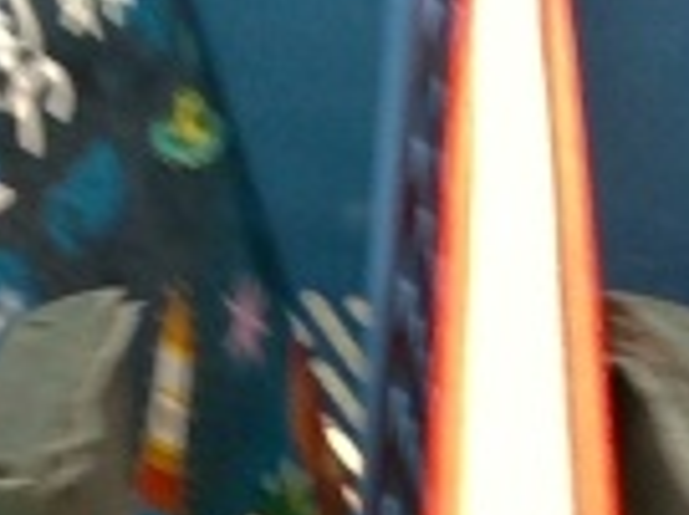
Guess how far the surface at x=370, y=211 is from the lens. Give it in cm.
Around 24.8 centimeters.
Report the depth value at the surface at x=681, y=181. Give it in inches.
Around 9.0 inches.
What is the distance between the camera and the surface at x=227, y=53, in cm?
Around 23.0 centimeters.
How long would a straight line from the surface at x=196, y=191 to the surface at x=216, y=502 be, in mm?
Around 64 millimeters.
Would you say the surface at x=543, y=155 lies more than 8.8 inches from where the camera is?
No.
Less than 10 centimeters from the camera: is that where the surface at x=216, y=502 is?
No.
